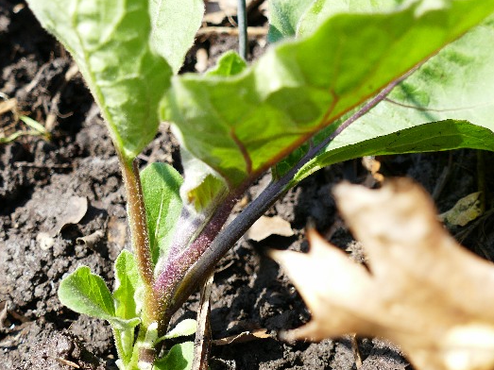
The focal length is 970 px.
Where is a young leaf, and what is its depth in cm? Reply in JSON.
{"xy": [329, 70], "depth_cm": 21.8}
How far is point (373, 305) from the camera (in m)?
0.199
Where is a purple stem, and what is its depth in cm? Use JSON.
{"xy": [252, 211], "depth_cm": 27.3}
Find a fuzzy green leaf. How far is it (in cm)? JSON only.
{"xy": [461, 94], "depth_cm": 27.5}
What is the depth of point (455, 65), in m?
0.276
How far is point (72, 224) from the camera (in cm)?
33.6
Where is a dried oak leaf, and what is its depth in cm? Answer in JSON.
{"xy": [415, 319], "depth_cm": 19.8}
